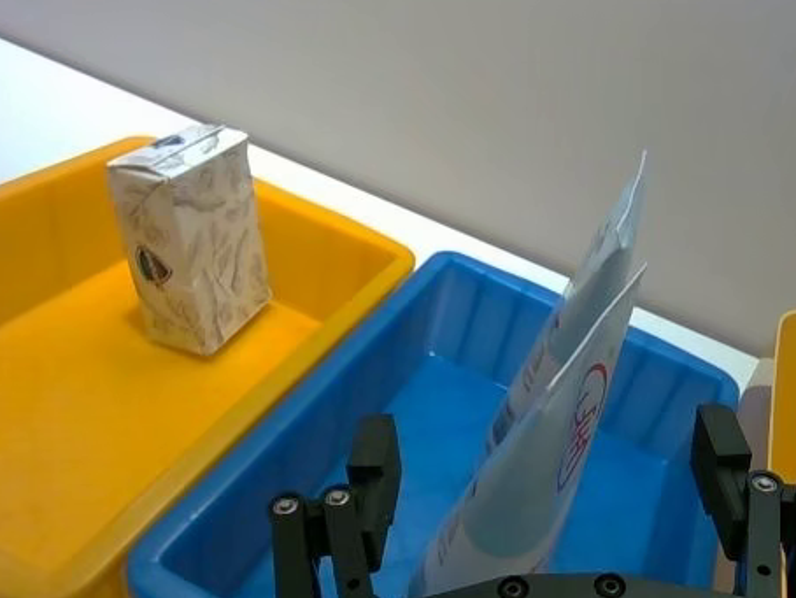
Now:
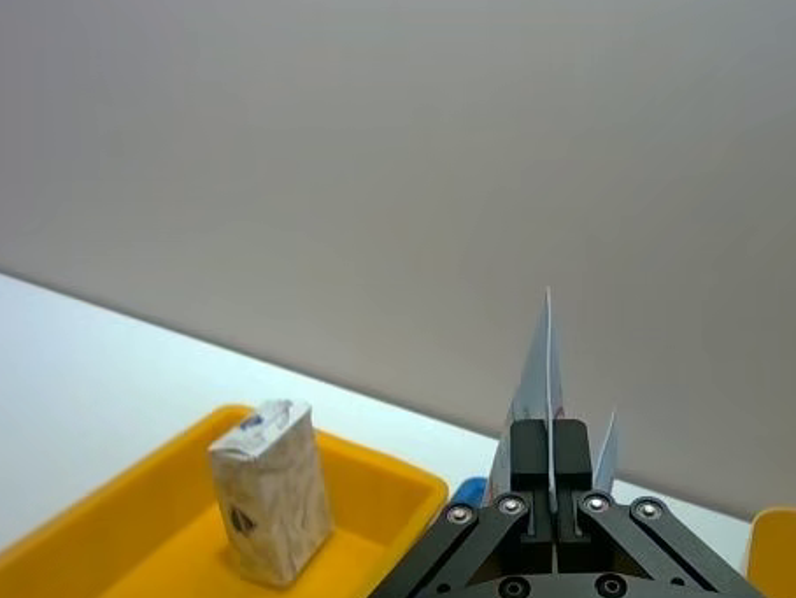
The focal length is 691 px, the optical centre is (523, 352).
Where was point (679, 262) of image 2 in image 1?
[712, 26]
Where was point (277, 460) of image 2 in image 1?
[201, 193]
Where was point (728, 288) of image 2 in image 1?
[765, 66]
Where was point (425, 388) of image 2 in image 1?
[386, 169]
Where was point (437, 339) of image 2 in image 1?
[405, 107]
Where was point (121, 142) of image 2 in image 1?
out of view
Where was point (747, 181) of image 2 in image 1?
out of view
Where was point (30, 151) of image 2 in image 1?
out of view
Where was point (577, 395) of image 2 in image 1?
[565, 189]
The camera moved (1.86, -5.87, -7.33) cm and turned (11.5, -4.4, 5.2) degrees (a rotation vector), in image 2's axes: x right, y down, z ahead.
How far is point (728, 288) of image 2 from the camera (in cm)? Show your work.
Same point in image 1: (765, 66)
Lens distortion: small
With the camera's turn undone = (765, 66) rotated by (-11.5, 4.4, -5.2) degrees = (789, 190)
Disparity in y = 190 − 288 = -98 px
Pixels from centre = 190 − 352 = -162 px
Depth = (focal length × move down − pixels from centre × move ahead) / disparity = (691 × (-5.87) − (-162) × (-7.33)) / (-98) = (-4056.17 − 1187.46) / (-98) = -5243.63 / (-98) = 53.5 cm
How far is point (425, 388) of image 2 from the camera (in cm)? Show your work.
Same point in image 1: (386, 169)
Lens distortion: small
With the camera's turn undone = (386, 169) rotated by (-11.5, 4.4, -5.2) degrees = (435, 323)
Disparity in y = 323 − 388 = -65 px
Pixels from centre = 323 − 352 = -29 px
Depth = (focal length × move down − pixels from centre × move ahead) / disparity = (691 × (-5.87) − (-29) × (-7.33)) / (-65) = (-4056.17 − 212.57) / (-65) = -4268.74 / (-65) = 65.7 cm
